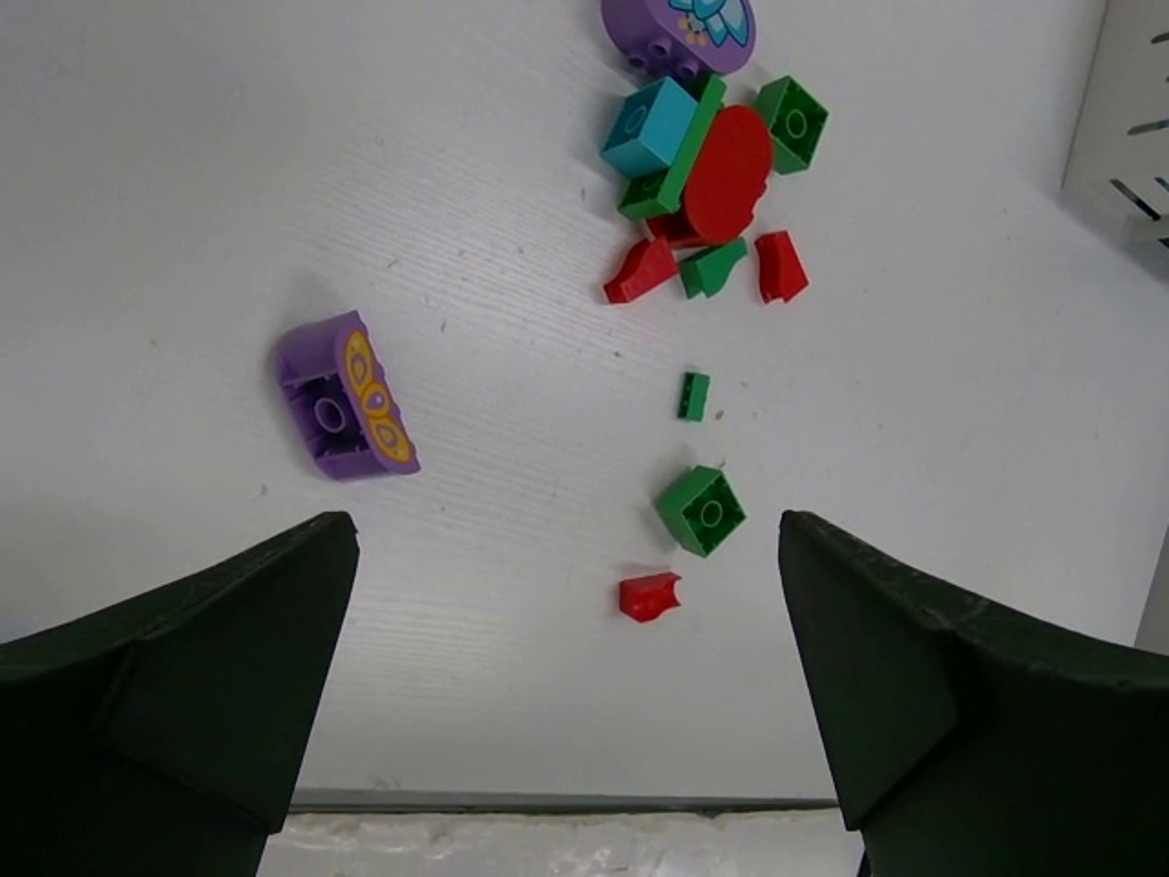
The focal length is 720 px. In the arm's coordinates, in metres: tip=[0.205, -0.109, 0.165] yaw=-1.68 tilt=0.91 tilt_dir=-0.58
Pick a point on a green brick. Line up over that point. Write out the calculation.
Green brick: pixel (651, 196)
Where the gripper would land: (397, 460)
Error right in the image ≈ 0.114 m
Error up in the image ≈ 0.105 m
Image right, in the arm's axes = (cos(yaw), sin(yaw)) = (cos(-1.68), sin(-1.68)) = (-0.109, -0.994)
Image up, in the arm's axes = (-sin(yaw), cos(yaw)) = (0.994, -0.109)
Move = error right × image right + error up × image up = 0.114 × (-0.109, -0.994) + 0.105 × (0.994, -0.109) = (0.092, -0.125) m
Target = tip + move = (0.205, -0.109) + (0.092, -0.125) = (0.297, -0.234) m
Length of the move = √(0.092² + (-0.125)²) = 0.155 m
Lined up to begin with (within 0.02 m)? 0.155 ≥ 0.02, so no
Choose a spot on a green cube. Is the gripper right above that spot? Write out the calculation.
Green cube: pixel (700, 510)
Where the gripper would land: (397, 460)
Error right in the image ≈ 0.150 m
Error up in the image ≈ -0.038 m
Image right, in the arm's axes = (cos(yaw), sin(yaw)) = (cos(-1.68), sin(-1.68)) = (-0.109, -0.994)
Image up, in the arm's axes = (-sin(yaw), cos(yaw)) = (0.994, -0.109)
Move = error right × image right + error up × image up = 0.150 × (-0.109, -0.994) + (-0.038) × (0.994, -0.109) = (-0.054, -0.145) m
Target = tip + move = (0.205, -0.109) + (-0.054, -0.145) = (0.151, -0.254) m
Length of the move = √((-0.054)² + (-0.145)²) = 0.155 m
Lined up (within 0.02 m)? 0.155 ≥ 0.02, so no
